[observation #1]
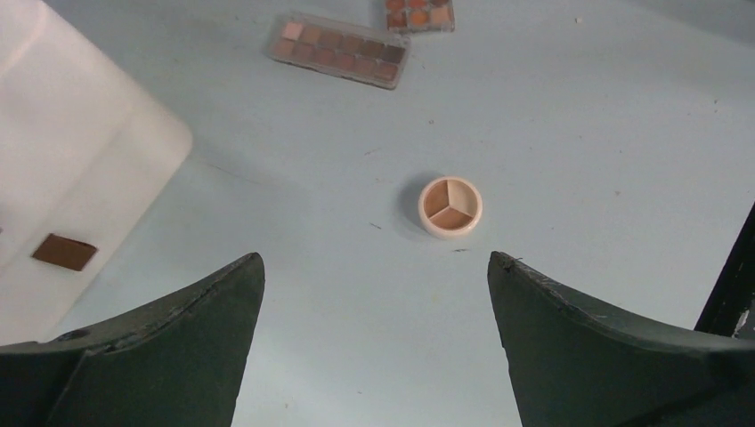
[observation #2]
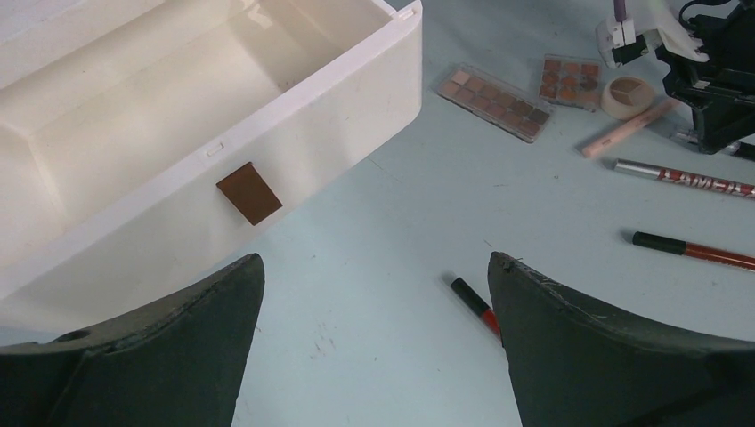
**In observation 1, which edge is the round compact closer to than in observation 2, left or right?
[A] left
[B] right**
A

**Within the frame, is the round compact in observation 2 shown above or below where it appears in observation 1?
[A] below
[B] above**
B

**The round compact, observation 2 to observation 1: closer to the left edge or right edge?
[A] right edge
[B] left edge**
B

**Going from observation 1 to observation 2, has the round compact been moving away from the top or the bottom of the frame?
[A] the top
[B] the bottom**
B

